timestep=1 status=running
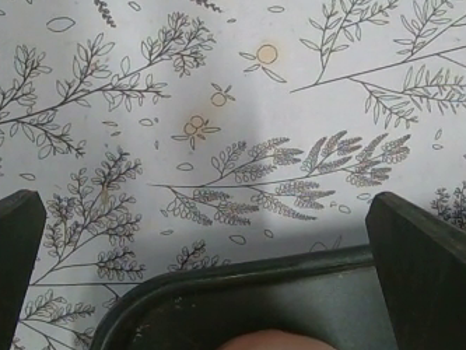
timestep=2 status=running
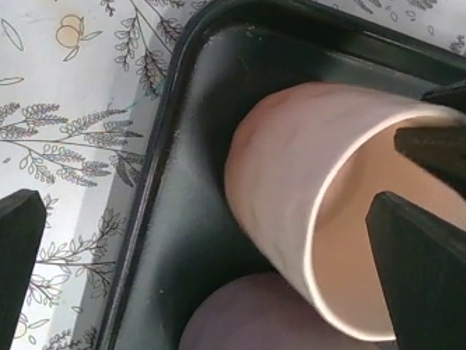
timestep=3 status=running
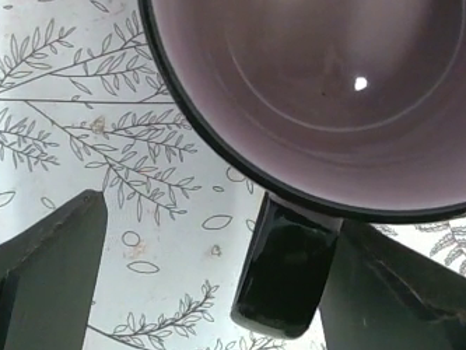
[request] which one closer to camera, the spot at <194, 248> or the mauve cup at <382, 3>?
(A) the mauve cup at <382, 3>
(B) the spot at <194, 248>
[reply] A
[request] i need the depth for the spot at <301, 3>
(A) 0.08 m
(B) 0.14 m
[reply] B
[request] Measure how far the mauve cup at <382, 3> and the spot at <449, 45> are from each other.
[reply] 0.02 m
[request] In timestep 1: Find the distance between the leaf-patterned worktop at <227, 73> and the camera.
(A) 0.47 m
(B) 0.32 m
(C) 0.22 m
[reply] C
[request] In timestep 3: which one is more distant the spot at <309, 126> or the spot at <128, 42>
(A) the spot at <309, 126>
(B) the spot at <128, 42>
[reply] B
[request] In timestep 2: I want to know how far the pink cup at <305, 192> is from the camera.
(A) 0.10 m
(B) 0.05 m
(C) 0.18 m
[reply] C
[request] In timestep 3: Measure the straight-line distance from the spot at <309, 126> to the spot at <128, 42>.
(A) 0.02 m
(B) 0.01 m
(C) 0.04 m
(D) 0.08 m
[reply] D
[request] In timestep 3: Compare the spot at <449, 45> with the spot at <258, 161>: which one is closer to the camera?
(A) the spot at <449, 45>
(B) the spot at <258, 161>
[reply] B
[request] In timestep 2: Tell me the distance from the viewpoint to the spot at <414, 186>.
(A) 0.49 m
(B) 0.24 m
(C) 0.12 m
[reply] B
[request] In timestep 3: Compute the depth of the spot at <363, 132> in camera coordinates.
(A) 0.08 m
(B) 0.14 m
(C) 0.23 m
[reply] B
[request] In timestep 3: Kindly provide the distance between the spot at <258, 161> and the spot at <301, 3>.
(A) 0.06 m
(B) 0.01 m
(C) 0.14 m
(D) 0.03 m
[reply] A
